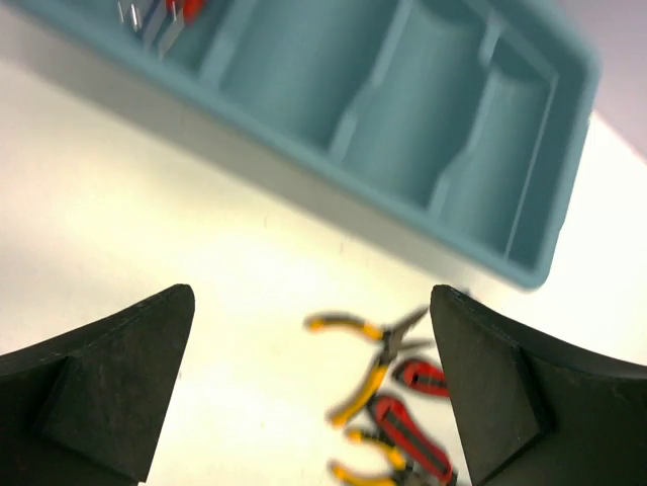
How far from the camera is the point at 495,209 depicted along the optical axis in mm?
464

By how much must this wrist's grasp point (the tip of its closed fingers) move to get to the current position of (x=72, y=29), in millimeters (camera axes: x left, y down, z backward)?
(144, -145, -80)

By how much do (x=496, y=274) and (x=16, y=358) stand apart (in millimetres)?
383

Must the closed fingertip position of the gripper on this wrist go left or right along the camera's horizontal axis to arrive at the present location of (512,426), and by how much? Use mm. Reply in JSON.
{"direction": "right", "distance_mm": 46}

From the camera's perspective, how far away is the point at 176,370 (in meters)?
0.14

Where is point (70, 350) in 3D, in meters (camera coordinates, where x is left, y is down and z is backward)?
(0.055, 0.022, -0.083)

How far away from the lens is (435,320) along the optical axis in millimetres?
144

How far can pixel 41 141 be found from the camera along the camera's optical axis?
29.4cm

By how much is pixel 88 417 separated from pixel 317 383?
1.060 feet

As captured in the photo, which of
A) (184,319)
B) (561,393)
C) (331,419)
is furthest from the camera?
(331,419)

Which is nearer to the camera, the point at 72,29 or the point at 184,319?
the point at 184,319

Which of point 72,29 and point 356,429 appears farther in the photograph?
point 356,429

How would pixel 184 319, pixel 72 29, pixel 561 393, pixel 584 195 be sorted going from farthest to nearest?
pixel 584 195 → pixel 72 29 → pixel 184 319 → pixel 561 393

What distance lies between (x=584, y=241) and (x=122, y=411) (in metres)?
0.65

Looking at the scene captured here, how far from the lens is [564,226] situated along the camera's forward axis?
56.1 centimetres

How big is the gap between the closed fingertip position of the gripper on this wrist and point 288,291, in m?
0.23

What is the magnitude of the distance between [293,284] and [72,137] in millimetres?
219

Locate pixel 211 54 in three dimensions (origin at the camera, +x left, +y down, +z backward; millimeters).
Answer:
(88, -149, -300)

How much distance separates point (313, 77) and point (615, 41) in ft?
1.30

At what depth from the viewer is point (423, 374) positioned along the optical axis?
42.7 cm

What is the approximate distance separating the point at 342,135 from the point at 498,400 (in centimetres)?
29.0

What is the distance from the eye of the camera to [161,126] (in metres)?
0.33

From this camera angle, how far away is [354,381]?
40.8cm

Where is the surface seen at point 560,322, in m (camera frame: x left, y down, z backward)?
(-0.332, 0.105, -0.555)

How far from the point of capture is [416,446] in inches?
16.64

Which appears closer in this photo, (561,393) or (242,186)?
(561,393)

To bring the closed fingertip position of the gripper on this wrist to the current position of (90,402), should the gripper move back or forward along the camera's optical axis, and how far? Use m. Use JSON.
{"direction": "back", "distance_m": 0.064}
